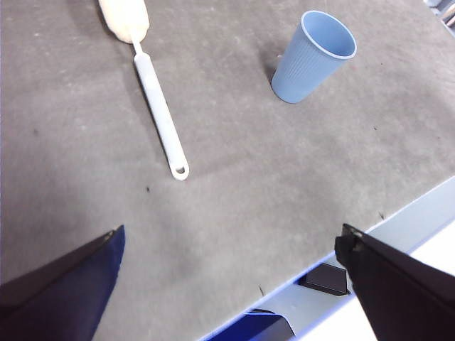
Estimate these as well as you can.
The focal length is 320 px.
the handle seen at column 178, row 161 distance from fingertips:
23.5 cm
the cup seen at column 329, row 35 distance from fingertips:
40.7 cm
